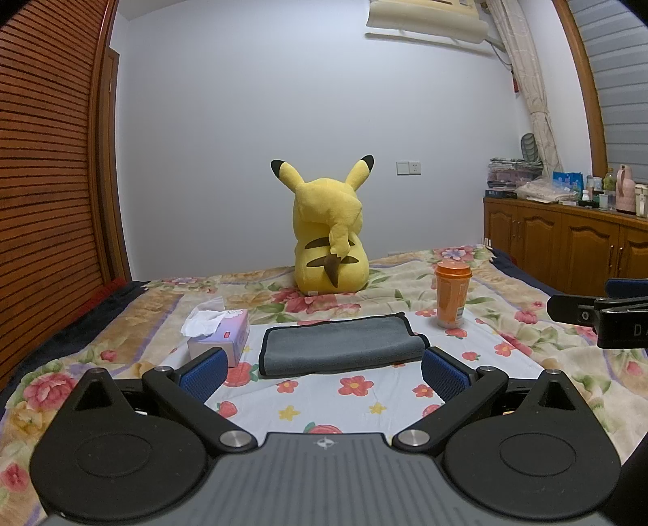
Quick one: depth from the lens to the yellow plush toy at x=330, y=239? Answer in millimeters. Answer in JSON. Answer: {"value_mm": 864}
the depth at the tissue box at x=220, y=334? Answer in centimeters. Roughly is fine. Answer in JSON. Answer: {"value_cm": 52}
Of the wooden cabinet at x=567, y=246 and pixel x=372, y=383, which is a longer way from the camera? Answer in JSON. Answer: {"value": "wooden cabinet at x=567, y=246"}
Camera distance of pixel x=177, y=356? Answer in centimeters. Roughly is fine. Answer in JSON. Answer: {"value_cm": 55}
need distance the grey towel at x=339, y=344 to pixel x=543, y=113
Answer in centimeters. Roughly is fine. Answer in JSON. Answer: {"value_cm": 202}
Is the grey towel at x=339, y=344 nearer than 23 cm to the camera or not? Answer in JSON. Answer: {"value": false}
